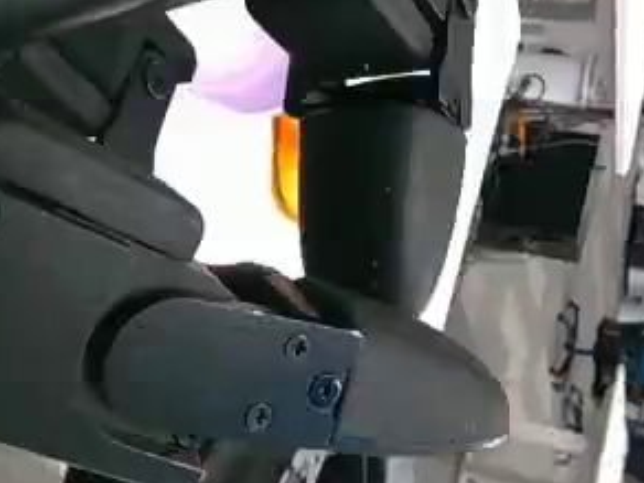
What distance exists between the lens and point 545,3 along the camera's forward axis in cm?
137.7

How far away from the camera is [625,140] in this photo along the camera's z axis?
1.455 meters

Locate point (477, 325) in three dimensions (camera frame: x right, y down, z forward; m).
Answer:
(0.583, 0.311, 3.275)

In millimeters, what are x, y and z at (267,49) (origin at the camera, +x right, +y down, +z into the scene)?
(-25, -91, 406)

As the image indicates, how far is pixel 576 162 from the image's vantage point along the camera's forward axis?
2721mm

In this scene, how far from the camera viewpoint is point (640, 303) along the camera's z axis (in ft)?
18.039

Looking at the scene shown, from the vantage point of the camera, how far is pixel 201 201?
0.384 metres

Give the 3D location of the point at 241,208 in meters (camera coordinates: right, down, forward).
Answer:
(-0.038, -0.016, 0.416)

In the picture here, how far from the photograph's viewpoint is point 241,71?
0.384 m

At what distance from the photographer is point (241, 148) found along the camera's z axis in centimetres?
40.7

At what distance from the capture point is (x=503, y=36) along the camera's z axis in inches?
32.51

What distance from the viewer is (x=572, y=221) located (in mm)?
2728
